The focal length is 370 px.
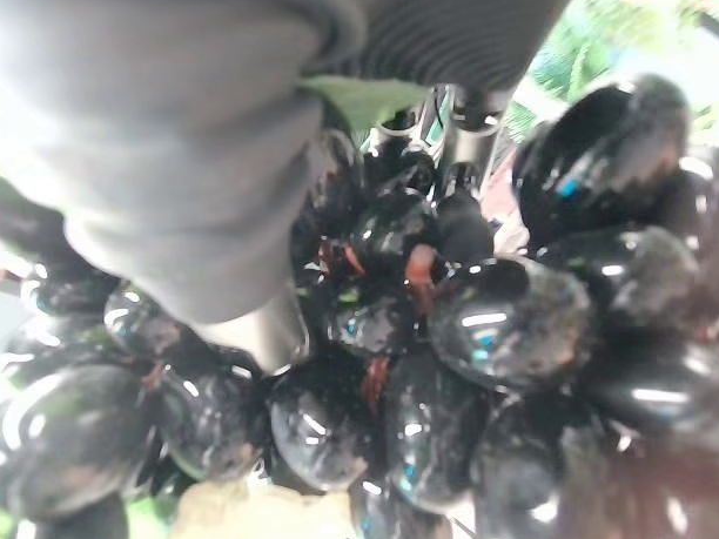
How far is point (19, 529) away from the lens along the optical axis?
57 mm

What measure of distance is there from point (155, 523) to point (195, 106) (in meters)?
0.088

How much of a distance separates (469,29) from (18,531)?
0.354 feet

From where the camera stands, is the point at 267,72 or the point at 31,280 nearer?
the point at 267,72

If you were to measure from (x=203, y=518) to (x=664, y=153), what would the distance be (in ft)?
0.371

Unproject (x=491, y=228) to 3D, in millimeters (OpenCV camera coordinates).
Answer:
(37, -12, 108)

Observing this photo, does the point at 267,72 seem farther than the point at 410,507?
No

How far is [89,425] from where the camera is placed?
6.2 centimetres

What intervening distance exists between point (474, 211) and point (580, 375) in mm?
57

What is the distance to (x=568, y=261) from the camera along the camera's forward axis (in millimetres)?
66

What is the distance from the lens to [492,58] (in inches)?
2.54

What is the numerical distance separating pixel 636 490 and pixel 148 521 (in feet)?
0.308

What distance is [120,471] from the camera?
0.212ft

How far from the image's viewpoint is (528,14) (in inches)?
2.27

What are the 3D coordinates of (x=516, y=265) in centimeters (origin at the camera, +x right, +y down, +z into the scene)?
(2.5, 0.0, 6.2)

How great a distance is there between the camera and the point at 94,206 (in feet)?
0.144

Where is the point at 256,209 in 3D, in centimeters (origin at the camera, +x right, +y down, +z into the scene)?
(-1.4, -0.8, 5.2)

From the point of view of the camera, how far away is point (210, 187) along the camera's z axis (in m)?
0.045

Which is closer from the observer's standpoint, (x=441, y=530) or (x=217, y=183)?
(x=217, y=183)

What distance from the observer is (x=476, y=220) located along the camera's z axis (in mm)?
105
